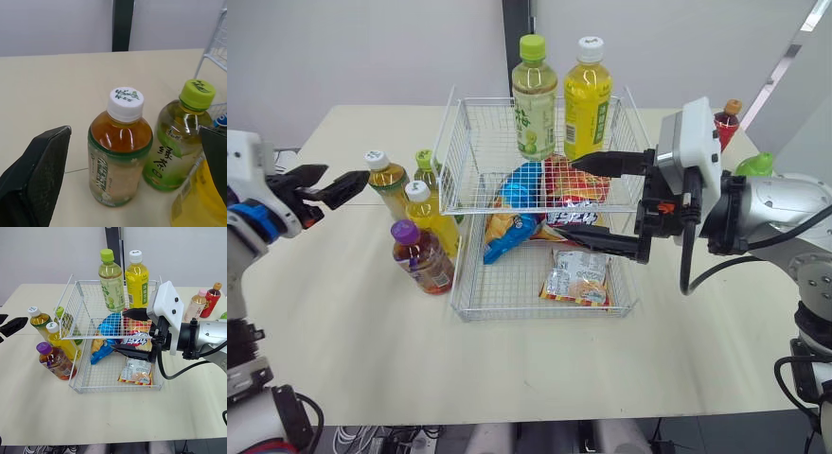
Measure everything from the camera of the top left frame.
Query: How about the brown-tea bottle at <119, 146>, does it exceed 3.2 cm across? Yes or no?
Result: Yes.
